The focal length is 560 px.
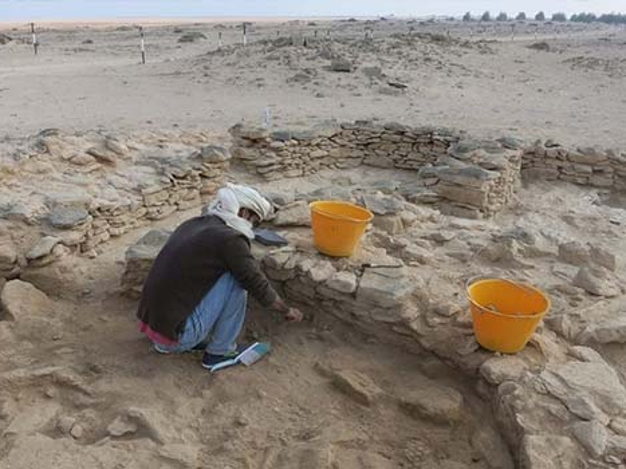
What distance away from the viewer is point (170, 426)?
3.13 meters

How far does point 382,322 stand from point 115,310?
222cm

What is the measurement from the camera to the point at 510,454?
305 centimetres

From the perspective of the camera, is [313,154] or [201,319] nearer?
[201,319]

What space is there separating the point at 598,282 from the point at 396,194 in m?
3.09

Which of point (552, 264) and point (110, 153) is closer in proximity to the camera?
point (552, 264)

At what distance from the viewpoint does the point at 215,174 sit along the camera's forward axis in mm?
7253

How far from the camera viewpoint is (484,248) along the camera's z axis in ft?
16.8

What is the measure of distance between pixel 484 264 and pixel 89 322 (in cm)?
336

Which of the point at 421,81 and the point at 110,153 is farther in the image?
the point at 421,81

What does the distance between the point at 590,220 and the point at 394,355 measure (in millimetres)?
4550

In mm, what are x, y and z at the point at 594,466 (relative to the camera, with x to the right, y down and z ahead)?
(1350, 1116, 2720)

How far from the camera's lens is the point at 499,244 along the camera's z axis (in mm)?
5183

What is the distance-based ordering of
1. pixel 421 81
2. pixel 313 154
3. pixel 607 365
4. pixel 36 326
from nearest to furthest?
pixel 607 365
pixel 36 326
pixel 313 154
pixel 421 81

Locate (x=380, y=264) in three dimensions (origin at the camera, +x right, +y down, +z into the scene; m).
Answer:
(0.50, 0.23, 4.22)

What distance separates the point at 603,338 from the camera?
3.86 meters

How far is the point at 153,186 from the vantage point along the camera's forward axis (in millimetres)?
6384

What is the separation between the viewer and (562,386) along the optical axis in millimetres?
3189

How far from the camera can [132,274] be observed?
4.59 meters

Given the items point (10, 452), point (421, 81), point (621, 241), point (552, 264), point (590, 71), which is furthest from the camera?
point (590, 71)

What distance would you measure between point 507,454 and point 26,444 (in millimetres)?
2513

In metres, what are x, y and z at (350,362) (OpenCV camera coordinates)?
(0.25, 0.86, 3.76)

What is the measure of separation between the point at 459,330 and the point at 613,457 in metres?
1.16
